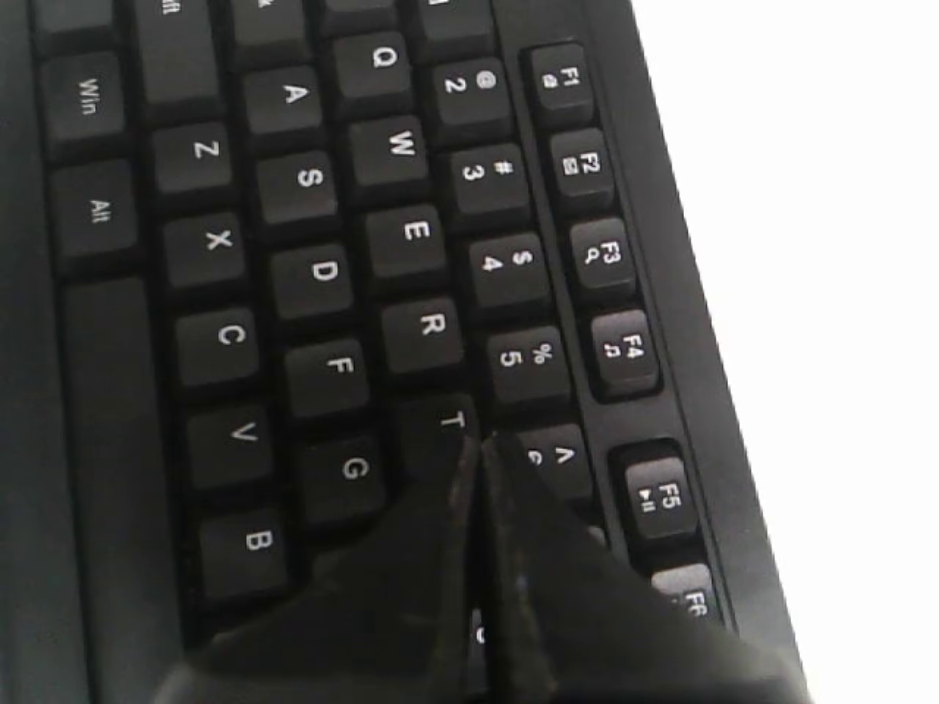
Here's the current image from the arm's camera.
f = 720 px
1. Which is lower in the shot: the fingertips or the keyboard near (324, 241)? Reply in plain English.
The fingertips are lower in the shot.
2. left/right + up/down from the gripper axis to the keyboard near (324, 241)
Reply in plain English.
Go 2.9 cm to the left and 3.9 cm up.
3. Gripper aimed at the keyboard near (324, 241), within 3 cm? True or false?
false
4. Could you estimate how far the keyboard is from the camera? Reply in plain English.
The keyboard sits 14.2 cm from the camera.
